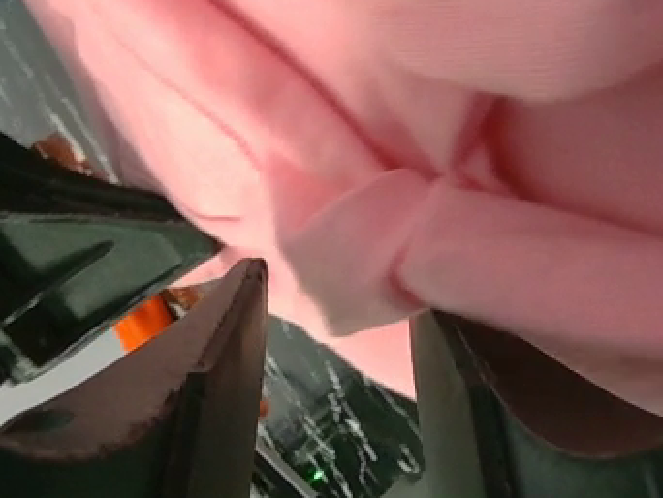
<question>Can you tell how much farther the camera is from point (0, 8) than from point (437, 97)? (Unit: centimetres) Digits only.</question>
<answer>23</answer>
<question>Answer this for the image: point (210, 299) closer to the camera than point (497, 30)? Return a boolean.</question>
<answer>false</answer>
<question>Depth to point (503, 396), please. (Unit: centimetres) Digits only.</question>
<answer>8</answer>
